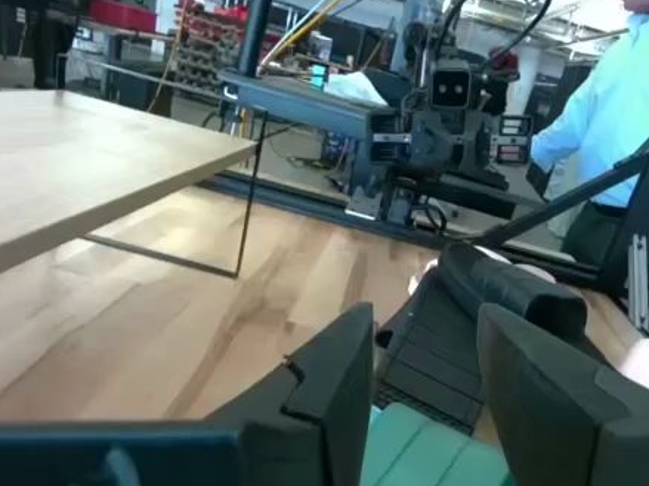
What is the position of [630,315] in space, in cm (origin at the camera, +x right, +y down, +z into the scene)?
(47.8, 11.4, 69.3)

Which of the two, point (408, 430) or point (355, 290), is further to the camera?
point (355, 290)

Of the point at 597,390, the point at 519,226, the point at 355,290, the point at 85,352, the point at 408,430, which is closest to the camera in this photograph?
the point at 597,390

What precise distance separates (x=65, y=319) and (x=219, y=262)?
0.195m

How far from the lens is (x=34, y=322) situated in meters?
0.415

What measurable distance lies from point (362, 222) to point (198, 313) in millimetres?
410

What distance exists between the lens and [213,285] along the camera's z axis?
1.761ft

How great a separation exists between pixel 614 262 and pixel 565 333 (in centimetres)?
42.9

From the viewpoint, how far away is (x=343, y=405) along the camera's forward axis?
69mm

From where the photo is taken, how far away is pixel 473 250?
0.512 metres

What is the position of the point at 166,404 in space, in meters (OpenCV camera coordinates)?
(-0.111, 0.115, 0.357)

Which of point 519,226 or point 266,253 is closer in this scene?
point 266,253

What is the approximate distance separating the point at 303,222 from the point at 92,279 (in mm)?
361

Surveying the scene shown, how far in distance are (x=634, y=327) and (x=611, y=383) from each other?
0.750m

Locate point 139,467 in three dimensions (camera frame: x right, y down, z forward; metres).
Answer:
(-0.014, 0.017, 0.038)

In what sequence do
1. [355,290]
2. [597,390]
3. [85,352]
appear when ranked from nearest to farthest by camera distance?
[597,390], [85,352], [355,290]

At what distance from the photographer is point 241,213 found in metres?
0.768

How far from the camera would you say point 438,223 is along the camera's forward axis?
894 mm

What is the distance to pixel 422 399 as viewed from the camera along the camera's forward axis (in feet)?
1.100

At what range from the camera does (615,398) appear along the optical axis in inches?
2.33

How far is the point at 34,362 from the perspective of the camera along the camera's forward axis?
370mm

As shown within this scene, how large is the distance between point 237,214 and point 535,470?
70.6 centimetres

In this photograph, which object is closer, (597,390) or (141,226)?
(597,390)
